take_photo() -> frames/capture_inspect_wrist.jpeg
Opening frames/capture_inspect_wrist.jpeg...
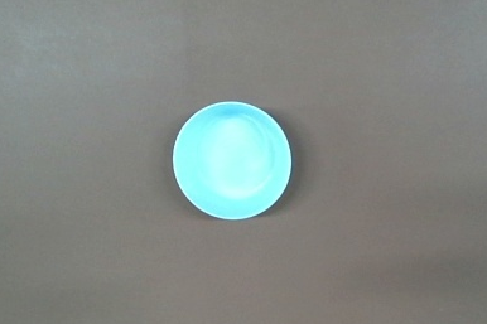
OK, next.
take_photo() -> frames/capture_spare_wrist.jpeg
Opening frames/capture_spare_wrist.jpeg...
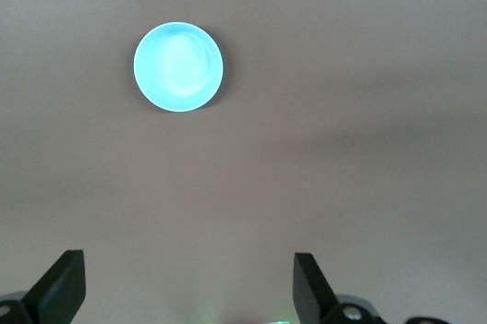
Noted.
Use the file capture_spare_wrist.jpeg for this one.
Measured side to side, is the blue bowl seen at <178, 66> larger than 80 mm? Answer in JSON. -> {"result": true}
